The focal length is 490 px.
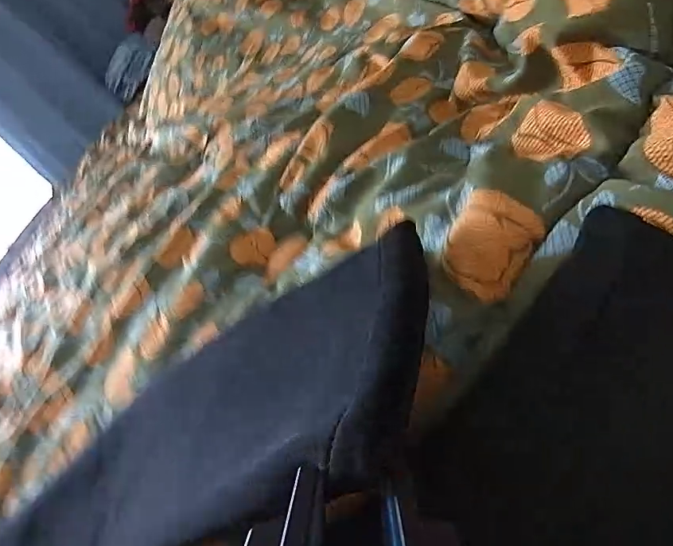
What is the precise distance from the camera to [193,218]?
43.0 centimetres

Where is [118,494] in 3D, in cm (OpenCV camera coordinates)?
(-10.9, 10.4, 20.4)

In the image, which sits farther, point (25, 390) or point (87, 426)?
point (25, 390)

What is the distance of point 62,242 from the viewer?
33.26 inches

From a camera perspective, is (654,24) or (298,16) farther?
(298,16)

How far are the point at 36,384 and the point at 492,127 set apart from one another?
515 millimetres

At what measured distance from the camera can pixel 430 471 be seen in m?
0.128

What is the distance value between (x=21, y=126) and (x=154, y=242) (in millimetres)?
1766

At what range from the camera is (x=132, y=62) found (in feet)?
6.001

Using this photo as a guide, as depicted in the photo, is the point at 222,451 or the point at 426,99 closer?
the point at 222,451

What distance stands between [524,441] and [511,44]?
24.0 cm

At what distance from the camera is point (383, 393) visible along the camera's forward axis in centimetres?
12.5

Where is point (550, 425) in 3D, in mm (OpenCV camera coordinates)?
(55, 38, 112)

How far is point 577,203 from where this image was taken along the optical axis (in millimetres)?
175

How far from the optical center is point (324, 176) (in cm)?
33.0

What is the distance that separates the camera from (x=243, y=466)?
0.161 m

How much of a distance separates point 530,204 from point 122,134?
49.07 inches
